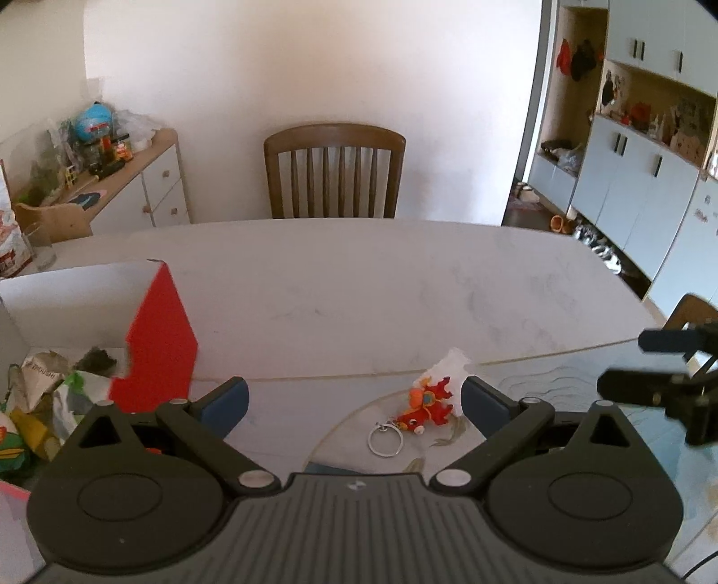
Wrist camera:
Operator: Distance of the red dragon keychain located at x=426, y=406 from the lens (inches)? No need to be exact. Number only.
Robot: 10
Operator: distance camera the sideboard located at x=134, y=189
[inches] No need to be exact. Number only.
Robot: 27
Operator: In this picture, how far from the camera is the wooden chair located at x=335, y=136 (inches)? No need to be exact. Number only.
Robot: 37
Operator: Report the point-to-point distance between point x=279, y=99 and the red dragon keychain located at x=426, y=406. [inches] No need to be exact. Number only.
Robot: 40
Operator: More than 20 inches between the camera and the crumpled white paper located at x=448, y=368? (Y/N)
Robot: N.
